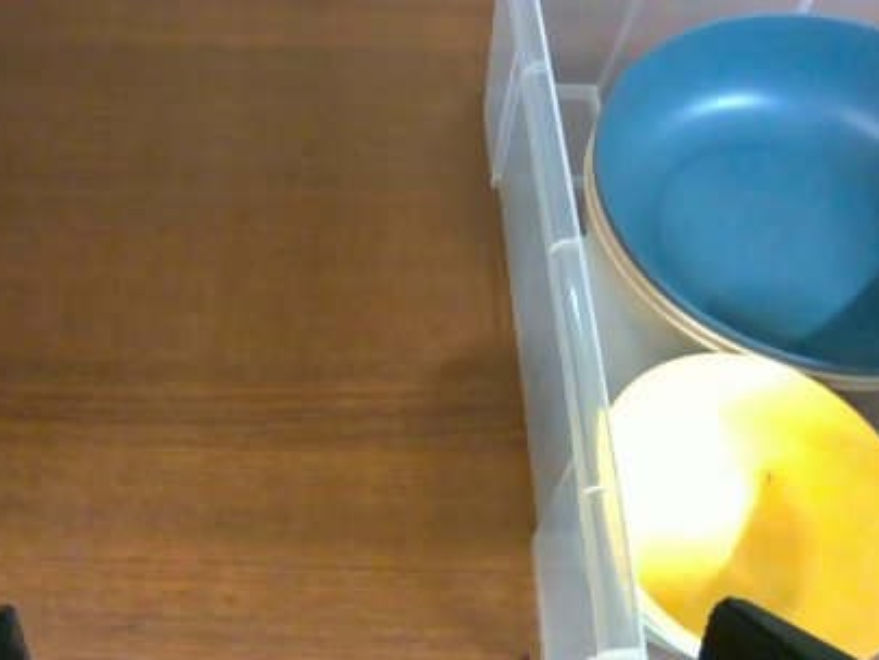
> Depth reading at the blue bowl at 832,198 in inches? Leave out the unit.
14.4
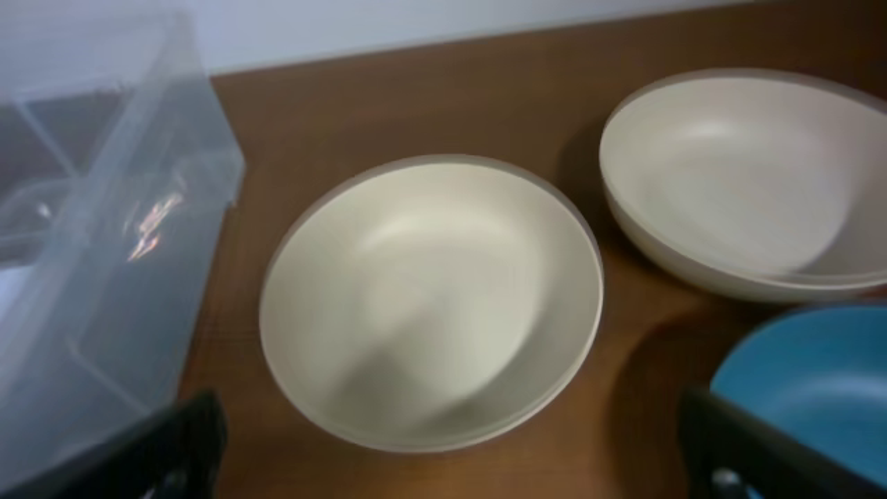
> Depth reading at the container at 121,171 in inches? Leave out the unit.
9.4
